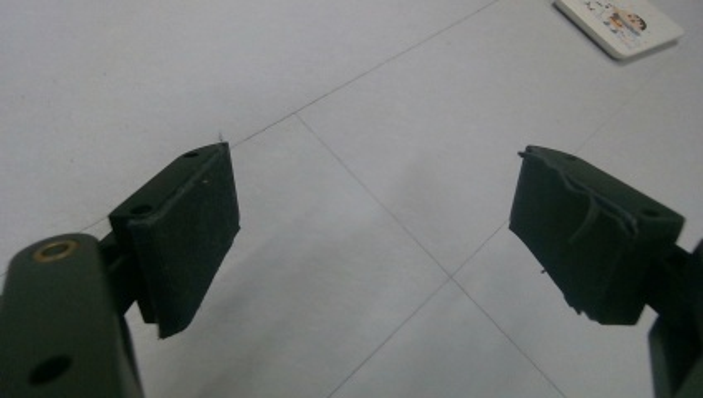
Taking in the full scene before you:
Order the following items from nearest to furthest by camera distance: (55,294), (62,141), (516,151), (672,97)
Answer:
(55,294) → (62,141) → (516,151) → (672,97)

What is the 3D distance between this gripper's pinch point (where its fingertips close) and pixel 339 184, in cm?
3.3

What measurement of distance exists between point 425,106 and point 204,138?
9.6 centimetres

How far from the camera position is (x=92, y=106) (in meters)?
0.14

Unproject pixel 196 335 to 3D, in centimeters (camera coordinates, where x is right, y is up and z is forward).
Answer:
(-4.7, -4.1, 10.8)

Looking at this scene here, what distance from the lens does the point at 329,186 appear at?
0.454 feet

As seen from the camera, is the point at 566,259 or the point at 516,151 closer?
the point at 566,259

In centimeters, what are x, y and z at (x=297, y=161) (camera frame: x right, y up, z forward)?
(-2.1, 1.5, 14.1)

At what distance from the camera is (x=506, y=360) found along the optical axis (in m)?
0.12

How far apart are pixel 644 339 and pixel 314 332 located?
0.377 ft

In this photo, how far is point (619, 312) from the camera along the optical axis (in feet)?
0.23

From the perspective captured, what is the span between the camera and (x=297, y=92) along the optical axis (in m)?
0.16

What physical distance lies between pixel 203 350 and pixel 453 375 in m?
0.08

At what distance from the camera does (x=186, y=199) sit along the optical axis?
0.242 ft

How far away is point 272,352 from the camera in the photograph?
0.11 m

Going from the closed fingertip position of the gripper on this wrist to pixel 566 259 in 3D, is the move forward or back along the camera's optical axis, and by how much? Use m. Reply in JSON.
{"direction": "back", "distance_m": 0.028}

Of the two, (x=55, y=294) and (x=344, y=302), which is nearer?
(x=55, y=294)

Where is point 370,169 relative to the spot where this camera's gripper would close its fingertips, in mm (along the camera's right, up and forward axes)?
(3, 7, 37)

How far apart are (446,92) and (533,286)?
0.307 feet

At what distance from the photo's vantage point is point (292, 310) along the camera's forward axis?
115 millimetres

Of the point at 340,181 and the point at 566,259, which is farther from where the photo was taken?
the point at 340,181

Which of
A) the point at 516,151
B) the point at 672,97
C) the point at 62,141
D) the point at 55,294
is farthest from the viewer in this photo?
the point at 672,97

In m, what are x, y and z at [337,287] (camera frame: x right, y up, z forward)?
(-0.005, -0.030, 0.121)

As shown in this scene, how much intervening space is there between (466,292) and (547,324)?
3.0cm

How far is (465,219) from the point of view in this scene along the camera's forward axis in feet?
0.46

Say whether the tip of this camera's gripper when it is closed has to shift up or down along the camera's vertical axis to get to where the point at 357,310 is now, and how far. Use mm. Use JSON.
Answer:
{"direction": "down", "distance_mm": 41}

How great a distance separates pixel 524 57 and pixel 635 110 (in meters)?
0.06
